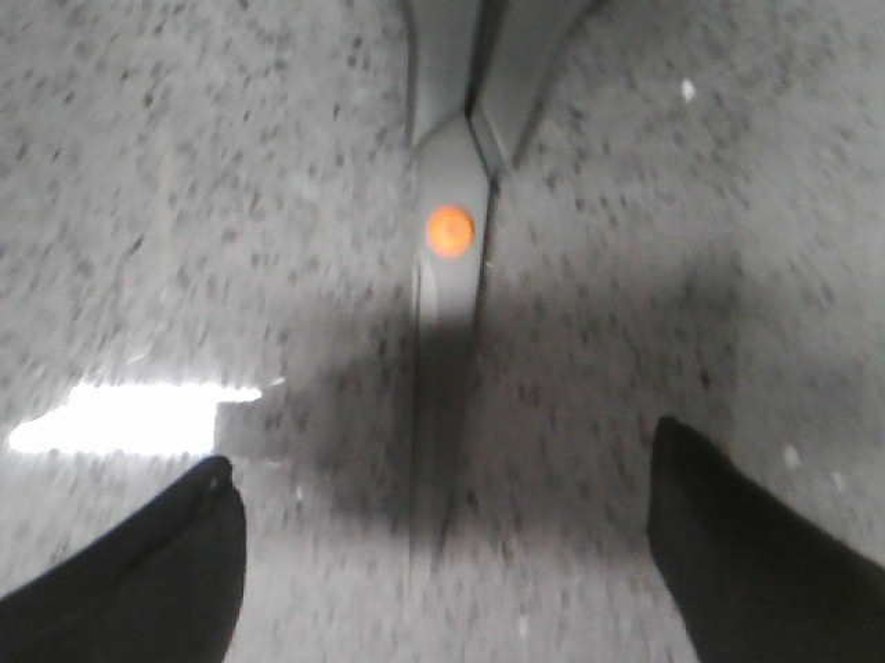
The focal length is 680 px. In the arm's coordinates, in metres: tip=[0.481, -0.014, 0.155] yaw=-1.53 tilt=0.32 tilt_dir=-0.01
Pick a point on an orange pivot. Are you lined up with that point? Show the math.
Orange pivot: at (450, 227)
Where the gripper would land: (451, 451)
Offset right in the image ≈ 0.001 m
Offset up in the image ≈ 0.049 m
Image right, in the arm's axes = (cos(yaw), sin(yaw)) = (cos(-1.53), sin(-1.53)) = (0.041, -0.999)
Image up, in the arm's axes = (-sin(yaw), cos(yaw)) = (0.999, 0.041)
Move = offset right × image right + offset up × image up = 0.001 × (0.041, -0.999) + 0.049 × (0.999, 0.041) = (0.049, 0.001) m
Goal = tip + move = (0.481, -0.014) + (0.049, 0.001) = (0.530, -0.013) m
Distance to move = √(0.049² + 0.001²) = 0.049 m
Lined up (within 0.02 m)? 0.049 ≥ 0.02, so no
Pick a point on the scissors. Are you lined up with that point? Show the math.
Scissors: at (480, 55)
Where the gripper would land: (451, 451)
Offset right in the image ≈ 0.008 m
Offset up in the image ≈ 0.084 m
Image right, in the arm's axes = (cos(yaw), sin(yaw)) = (cos(-1.53), sin(-1.53)) = (0.041, -0.999)
Image up, in the arm's axes = (-sin(yaw), cos(yaw)) = (0.999, 0.041)
Move = offset right × image right + offset up × image up = 0.008 × (0.041, -0.999) + 0.084 × (0.999, 0.041) = (0.084, -0.005) m
Goal = tip + move = (0.481, -0.014) + (0.084, -0.005) = (0.565, -0.019) m
Distance to move = √(0.084² + (-0.005)²) = 0.084 m
Lined up (within 0.02 m)? 0.084 ≥ 0.02, so no
